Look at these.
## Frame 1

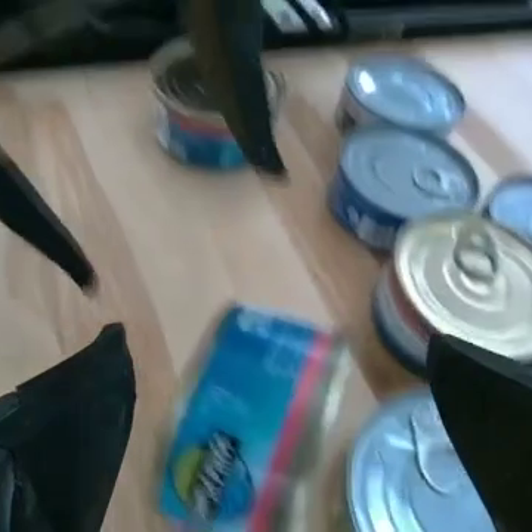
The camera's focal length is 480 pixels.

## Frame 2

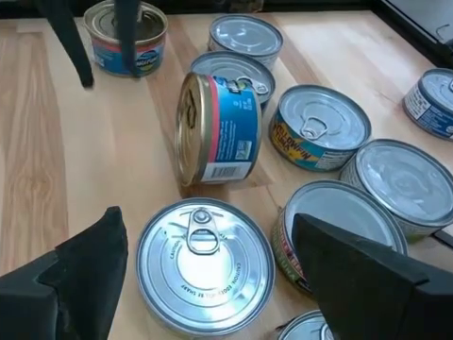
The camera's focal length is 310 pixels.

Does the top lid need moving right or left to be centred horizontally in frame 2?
left
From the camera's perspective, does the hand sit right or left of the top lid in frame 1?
left
